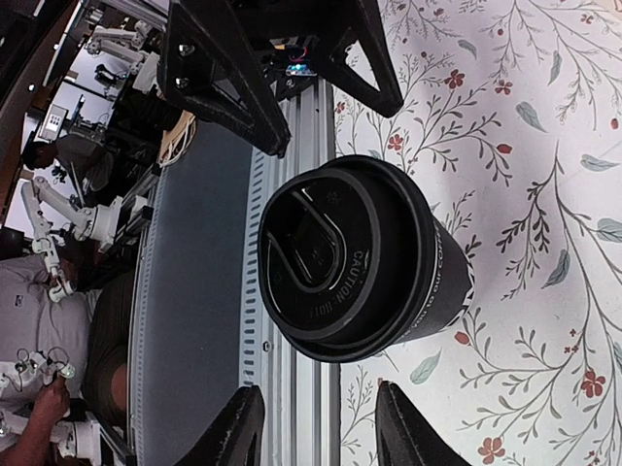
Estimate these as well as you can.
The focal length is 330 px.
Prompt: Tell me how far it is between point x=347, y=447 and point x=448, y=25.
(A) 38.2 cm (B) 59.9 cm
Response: (A) 38.2 cm

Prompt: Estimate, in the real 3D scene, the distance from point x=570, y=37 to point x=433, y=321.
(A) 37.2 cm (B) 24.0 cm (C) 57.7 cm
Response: (B) 24.0 cm

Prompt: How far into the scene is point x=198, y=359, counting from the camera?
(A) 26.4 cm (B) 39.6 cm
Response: (B) 39.6 cm

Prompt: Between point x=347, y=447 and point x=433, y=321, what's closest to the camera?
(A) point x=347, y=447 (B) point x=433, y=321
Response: (B) point x=433, y=321

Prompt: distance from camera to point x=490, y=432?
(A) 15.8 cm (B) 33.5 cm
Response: (A) 15.8 cm

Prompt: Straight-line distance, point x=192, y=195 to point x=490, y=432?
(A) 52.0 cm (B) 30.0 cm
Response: (A) 52.0 cm

